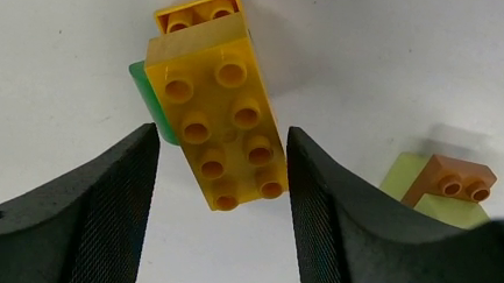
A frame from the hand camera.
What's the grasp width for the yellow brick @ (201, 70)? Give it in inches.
~1.1in
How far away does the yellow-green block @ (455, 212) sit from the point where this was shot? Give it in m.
~0.203m
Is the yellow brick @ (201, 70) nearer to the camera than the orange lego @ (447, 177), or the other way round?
the yellow brick
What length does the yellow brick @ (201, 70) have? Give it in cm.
~6.0cm
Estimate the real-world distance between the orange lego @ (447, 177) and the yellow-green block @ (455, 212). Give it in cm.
~1.6cm
